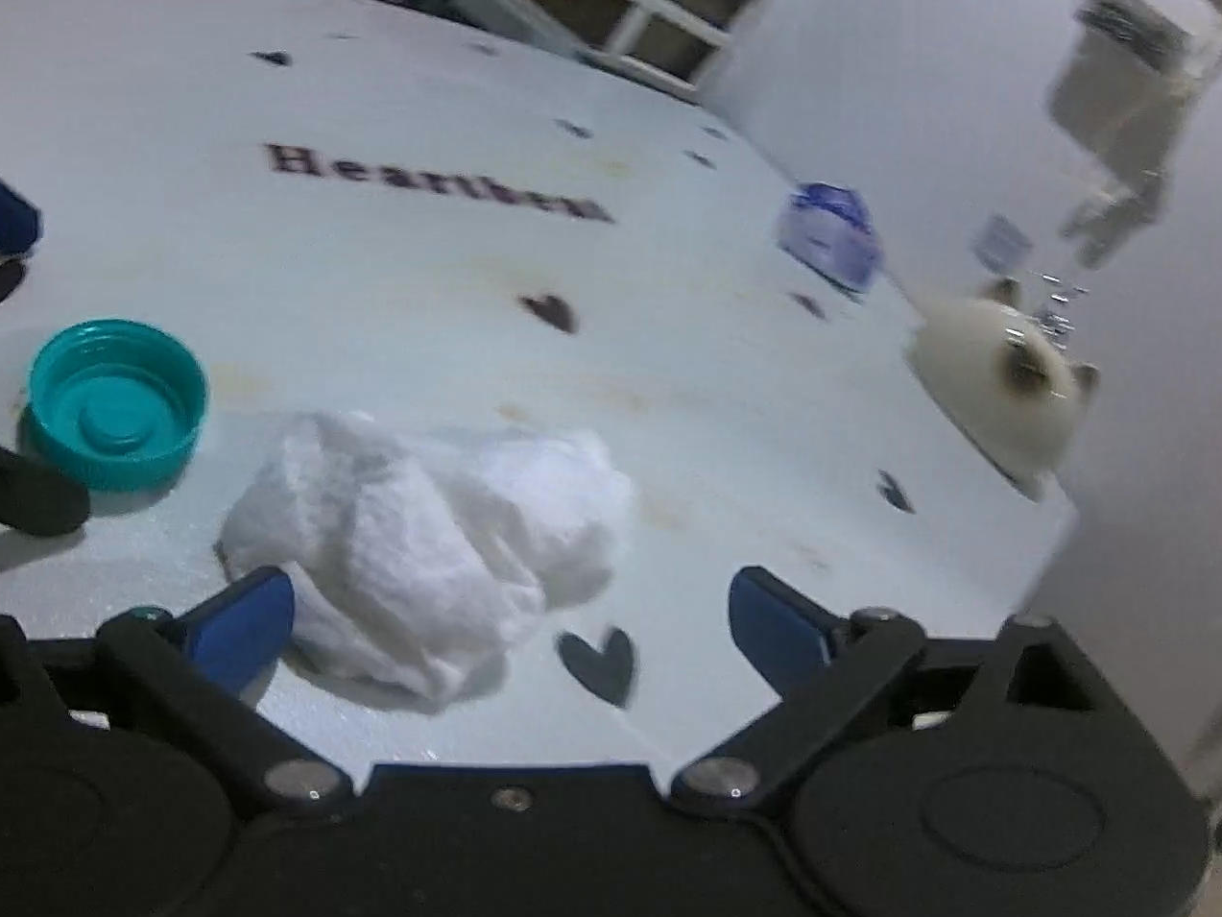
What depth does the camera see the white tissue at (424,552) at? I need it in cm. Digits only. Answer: 16
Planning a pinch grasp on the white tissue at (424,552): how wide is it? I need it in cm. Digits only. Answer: 7
